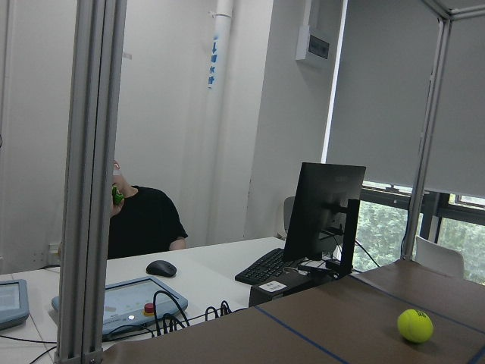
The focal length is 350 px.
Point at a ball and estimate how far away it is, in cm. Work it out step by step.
Pixel: (414, 325)
Opposite edges: (415, 309), (415, 342)
Span in pixels = 342 − 309 = 33 px
Physical span ≈ 6.6 cm
Depth = focal length × physical span ÷ span in pixels = 350 × 6.6 ÷ 33 = 70.0 cm
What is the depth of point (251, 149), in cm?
241.6
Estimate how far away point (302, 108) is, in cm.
268.1
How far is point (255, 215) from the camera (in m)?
2.508
